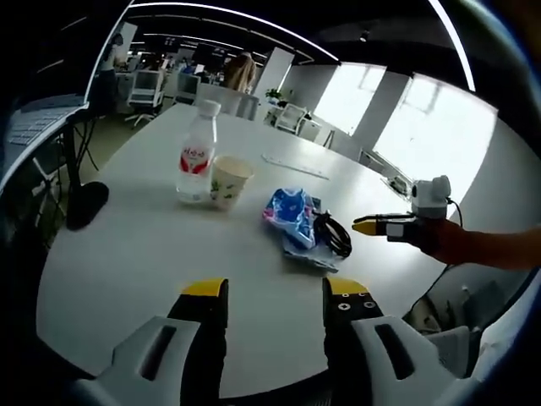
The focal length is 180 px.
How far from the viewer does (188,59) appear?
2179 millimetres

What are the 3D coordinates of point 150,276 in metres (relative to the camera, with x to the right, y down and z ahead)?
(-0.152, 0.090, 0.163)

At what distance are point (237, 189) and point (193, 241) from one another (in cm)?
11.2

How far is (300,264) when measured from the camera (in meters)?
0.287

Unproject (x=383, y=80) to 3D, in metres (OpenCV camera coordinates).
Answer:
(2.008, -2.260, 2.315)

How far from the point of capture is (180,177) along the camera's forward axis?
0.858 feet

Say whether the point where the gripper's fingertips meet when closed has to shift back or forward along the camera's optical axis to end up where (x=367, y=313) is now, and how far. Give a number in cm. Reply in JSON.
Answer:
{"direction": "back", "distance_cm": 6.9}

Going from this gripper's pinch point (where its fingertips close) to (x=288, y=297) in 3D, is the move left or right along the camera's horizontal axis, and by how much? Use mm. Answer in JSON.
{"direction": "right", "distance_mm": 20}

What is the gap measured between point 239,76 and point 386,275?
278.2cm

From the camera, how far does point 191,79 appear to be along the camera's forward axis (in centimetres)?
195.1

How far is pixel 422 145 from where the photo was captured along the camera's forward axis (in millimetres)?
1885

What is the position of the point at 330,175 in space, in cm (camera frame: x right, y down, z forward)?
(24.4, -11.6, 76.4)

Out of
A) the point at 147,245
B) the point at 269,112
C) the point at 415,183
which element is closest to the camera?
the point at 147,245

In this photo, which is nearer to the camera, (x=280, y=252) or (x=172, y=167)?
(x=280, y=252)

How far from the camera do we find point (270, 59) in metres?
4.303

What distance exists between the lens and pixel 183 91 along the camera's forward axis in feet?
6.876

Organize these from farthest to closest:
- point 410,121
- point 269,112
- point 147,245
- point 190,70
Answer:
1. point 269,112
2. point 190,70
3. point 410,121
4. point 147,245

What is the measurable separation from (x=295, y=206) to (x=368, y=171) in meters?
1.348

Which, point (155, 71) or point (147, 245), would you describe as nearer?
point (147, 245)

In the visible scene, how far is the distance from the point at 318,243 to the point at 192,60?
3596 mm

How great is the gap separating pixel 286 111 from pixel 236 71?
1278 mm

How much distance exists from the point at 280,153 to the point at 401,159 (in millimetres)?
2475

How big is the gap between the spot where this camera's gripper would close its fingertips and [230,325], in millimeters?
111

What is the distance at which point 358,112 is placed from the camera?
9.683ft

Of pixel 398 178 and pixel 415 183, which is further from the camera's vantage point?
pixel 398 178

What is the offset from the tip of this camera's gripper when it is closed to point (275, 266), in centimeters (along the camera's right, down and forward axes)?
(0.3, 4.9, 14.0)

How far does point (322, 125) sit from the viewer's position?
3.761m
